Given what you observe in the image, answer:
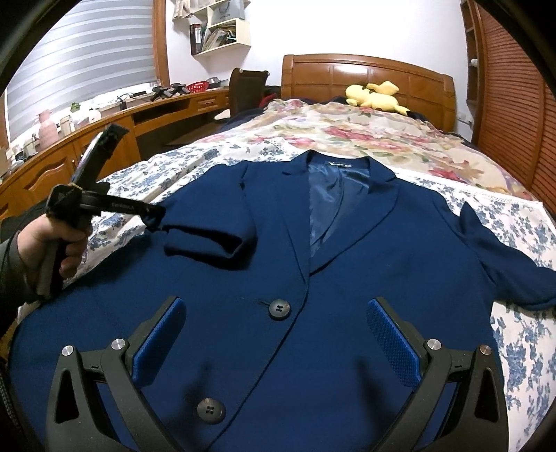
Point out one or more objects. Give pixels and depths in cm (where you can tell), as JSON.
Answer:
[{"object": "navy blue jacket", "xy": [347, 279], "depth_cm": 17.5}, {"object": "yellow plush toy", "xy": [376, 95], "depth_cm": 123.1}, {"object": "wooden headboard", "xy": [364, 72], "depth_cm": 125.5}, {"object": "floral quilt", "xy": [364, 135]}, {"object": "cluttered desk", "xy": [128, 121], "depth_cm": 88.2}]

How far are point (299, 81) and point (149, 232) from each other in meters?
1.76

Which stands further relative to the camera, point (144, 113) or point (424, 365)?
point (144, 113)

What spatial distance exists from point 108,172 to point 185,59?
133.8 centimetres

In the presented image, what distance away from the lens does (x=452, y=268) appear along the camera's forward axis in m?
0.16

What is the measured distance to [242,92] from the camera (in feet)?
3.68

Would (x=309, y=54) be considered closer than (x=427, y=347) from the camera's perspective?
No

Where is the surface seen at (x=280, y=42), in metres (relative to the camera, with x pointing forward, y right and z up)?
(1.328, 0.029, 1.566)

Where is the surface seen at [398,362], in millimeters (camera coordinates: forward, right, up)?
(64, 48, -52)

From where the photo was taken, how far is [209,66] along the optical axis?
1573mm

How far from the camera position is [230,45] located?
51.72 inches

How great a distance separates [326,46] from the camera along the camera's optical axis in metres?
1.25

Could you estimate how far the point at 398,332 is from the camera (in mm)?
69

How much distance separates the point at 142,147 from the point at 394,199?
1349 millimetres

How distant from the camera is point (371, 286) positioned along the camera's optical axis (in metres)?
0.17

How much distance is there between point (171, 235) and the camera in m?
0.21

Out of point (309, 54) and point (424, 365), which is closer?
point (424, 365)

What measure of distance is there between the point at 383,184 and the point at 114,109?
5.409ft
